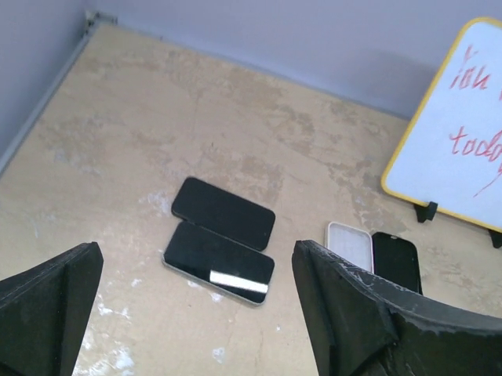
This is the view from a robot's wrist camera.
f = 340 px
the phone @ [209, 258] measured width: 6.6 cm
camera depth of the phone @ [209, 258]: 45.0 cm
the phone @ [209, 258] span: 14.2 cm
